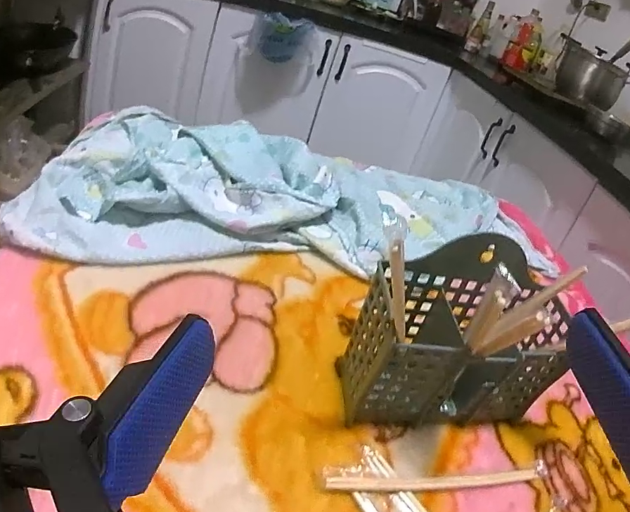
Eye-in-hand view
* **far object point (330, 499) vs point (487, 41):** Point (487, 41).
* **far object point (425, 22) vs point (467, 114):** Point (425, 22).
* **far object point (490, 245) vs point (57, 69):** Point (57, 69).
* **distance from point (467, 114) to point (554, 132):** 44.8 cm.
